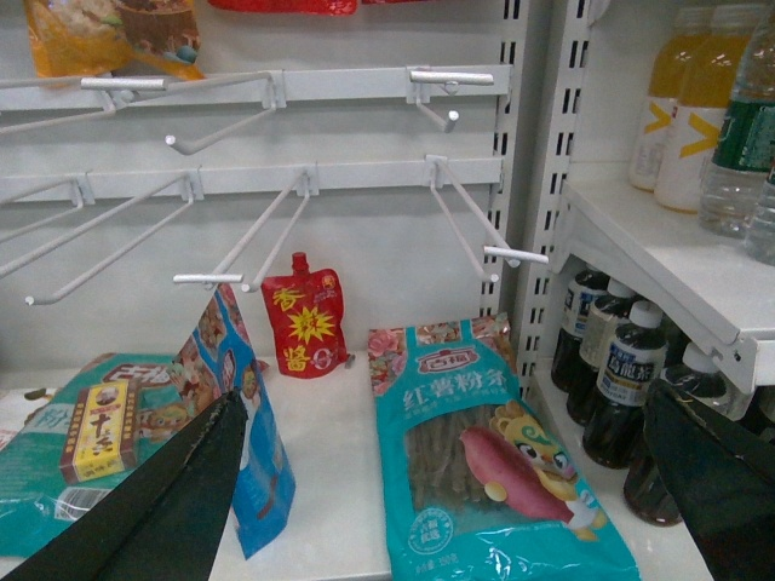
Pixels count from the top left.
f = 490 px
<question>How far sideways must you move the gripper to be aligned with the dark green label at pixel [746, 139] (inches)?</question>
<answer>11.2 in to the right.</answer>
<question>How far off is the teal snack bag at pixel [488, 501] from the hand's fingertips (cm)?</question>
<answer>Roughly 37.1 cm.</answer>
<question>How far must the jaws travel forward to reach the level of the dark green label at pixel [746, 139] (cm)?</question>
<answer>Roughly 33.7 cm.</answer>
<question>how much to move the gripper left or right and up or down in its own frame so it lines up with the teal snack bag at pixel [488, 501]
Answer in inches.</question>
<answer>2.9 in to the right, 11.8 in down.</answer>
